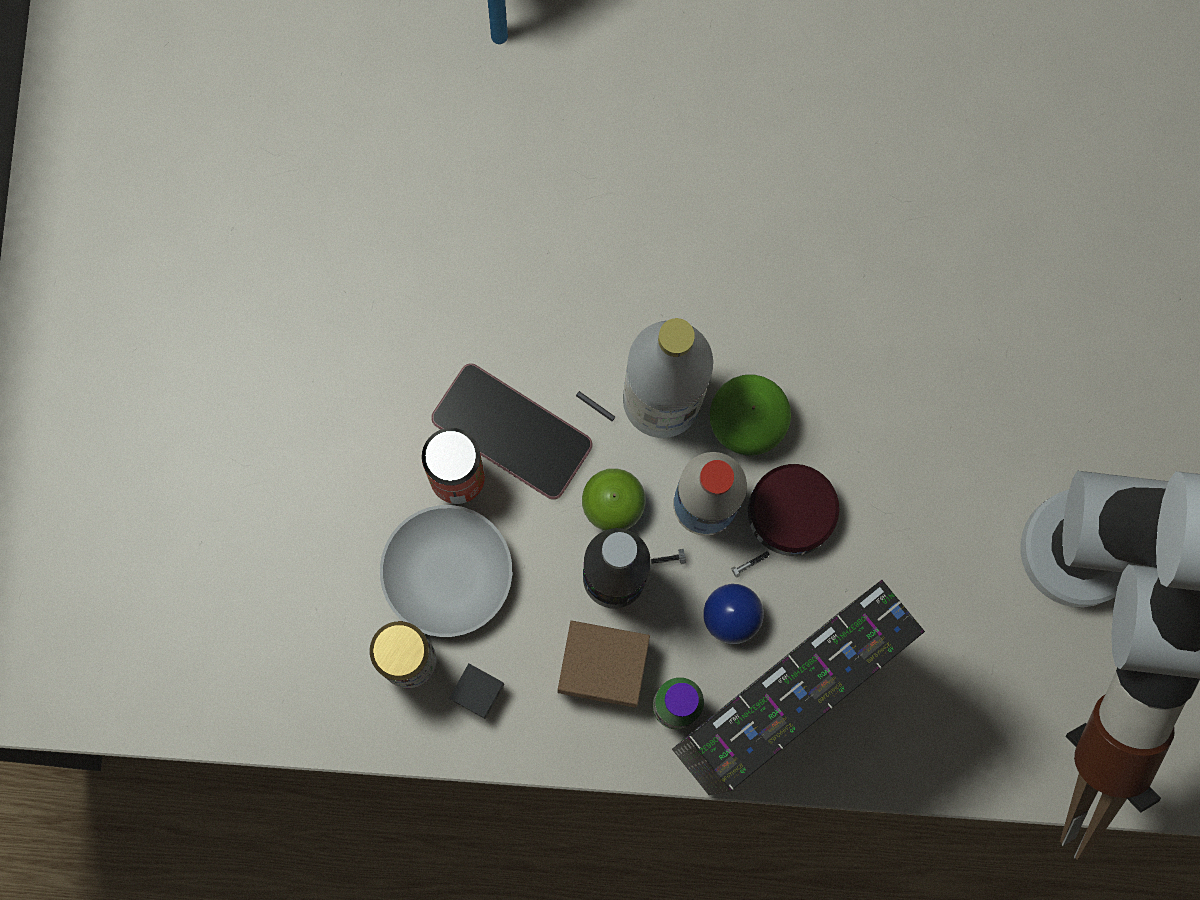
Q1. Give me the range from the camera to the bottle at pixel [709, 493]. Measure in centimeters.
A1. 208 cm

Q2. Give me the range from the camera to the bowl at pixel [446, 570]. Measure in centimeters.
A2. 224 cm

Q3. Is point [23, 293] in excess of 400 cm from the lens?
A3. no

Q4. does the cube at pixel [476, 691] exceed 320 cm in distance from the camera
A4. no

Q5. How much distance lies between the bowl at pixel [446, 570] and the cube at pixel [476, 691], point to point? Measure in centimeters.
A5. 13 cm

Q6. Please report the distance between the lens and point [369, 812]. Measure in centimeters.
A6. 295 cm

